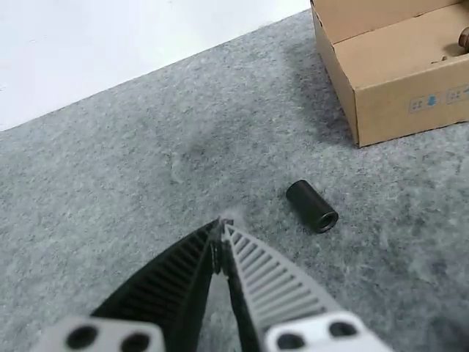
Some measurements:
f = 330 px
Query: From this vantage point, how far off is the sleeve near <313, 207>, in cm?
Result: 20.3
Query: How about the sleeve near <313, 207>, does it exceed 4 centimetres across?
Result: No.
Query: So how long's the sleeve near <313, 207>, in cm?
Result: 3.7
